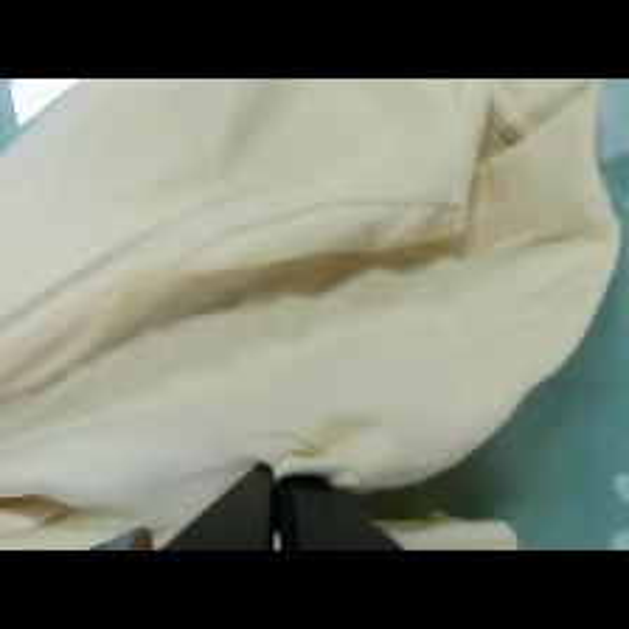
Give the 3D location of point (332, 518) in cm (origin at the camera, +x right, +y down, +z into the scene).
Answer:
(1.4, 3.8, 14.6)

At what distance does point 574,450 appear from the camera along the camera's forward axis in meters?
0.23

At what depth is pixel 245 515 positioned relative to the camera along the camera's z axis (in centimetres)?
14.8

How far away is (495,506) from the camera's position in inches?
9.60

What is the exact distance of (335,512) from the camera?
0.15 metres

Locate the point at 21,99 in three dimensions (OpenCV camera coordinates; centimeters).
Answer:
(-15.3, -15.2, 39.3)

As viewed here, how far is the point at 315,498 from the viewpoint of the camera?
0.519 ft

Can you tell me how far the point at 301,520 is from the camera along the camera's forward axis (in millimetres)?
149

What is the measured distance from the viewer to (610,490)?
0.23 meters

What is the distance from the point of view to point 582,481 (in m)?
0.23

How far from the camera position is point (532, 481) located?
0.786 ft

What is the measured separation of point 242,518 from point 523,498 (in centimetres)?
14.0

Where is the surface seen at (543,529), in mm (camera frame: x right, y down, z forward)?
(101, 67, 241)
